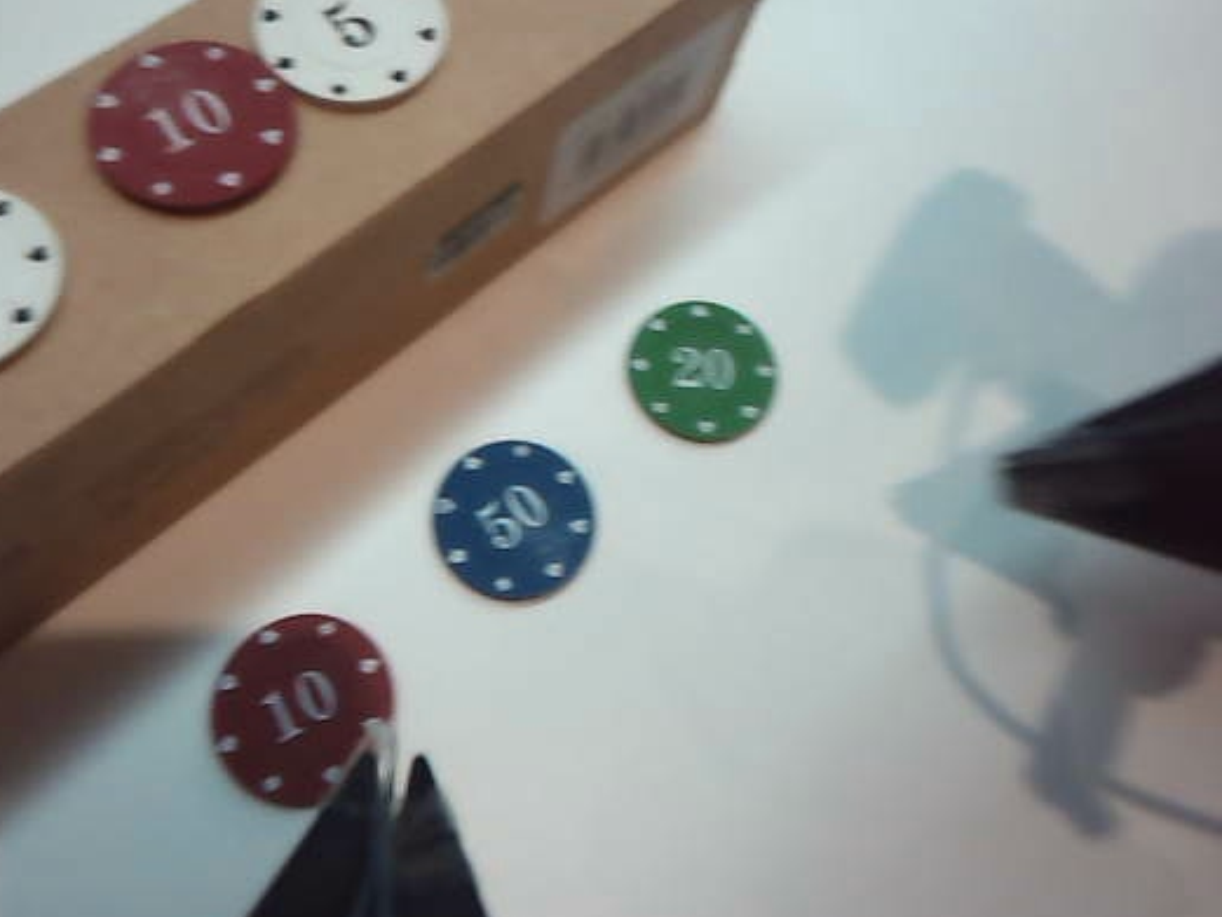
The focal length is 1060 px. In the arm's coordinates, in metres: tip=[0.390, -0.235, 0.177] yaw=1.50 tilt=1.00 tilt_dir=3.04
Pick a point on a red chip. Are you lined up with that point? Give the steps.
Red chip: at (193, 123)
Going straight down, the gripper lands at: (410, 882)
Error right in the picture ≈ -0.047 m
Error up in the picture ≈ 0.126 m
Picture right, in the arm's axes = (cos(yaw), sin(yaw)) = (cos(1.50), sin(1.50)) = (0.071, 0.997)
Picture up, in the arm's axes = (-sin(yaw), cos(yaw)) = (-0.997, 0.071)
Move = error right * picture right + error up * picture up = -0.047 * (0.071, 0.997) + 0.126 * (-0.997, 0.071) = (-0.129, -0.038) m
Target = tip + move = (0.390, -0.235) + (-0.129, -0.038) = (0.261, -0.273) m
Distance to move = sqrt((-0.129)^2 + (-0.038)^2) = 0.134 m
Lined up (within 0.02 m)? 0.134 >= 0.02, so no
